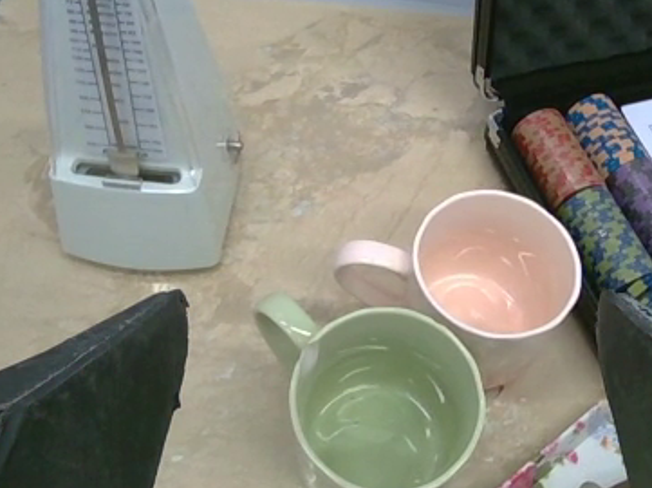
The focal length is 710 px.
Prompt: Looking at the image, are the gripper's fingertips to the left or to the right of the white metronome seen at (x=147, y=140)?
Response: right

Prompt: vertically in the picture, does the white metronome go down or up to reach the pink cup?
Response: down

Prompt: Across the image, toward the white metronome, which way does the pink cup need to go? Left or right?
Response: left

